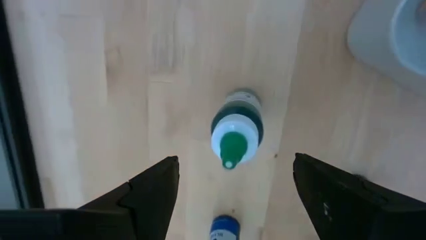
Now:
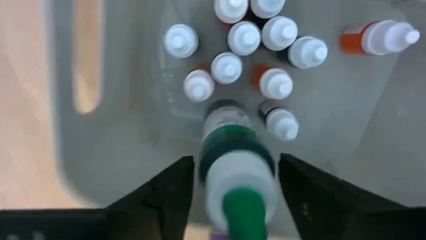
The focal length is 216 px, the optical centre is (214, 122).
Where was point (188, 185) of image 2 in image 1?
on the gripper
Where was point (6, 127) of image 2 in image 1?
[211, 23]
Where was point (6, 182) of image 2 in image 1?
[180, 74]
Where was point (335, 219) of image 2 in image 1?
on the gripper
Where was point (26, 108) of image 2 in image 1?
[238, 10]
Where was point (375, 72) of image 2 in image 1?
out of view
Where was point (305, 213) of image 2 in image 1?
on the gripper
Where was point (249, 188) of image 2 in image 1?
moved
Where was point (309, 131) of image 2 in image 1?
out of view
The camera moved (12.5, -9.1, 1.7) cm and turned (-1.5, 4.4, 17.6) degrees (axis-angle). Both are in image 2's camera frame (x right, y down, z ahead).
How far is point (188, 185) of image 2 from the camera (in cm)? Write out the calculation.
Match in image 1: it moves with the camera, so can't triangulate
Estimated depth ≈ 9.0 cm
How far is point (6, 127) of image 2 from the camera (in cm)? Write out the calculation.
Match in image 1: (211, 23)
Lens distortion: small
With the camera's turn undone = (211, 23) rotated by (1.5, -4.4, -17.6) degrees = (163, 23)
Disparity in x = 163 − 6 = 157 px
Pixels from centre = 163 − 214 = -51 px
Depth = (focal length × move right − pixels from centre × move ahead) ÷ disparity = (216 × 12.5 − (-51) × 1.7) ÷ 157 = (2700 − (-86.7)) ÷ 157 = 2786.7 ÷ 157 = 17.7 cm
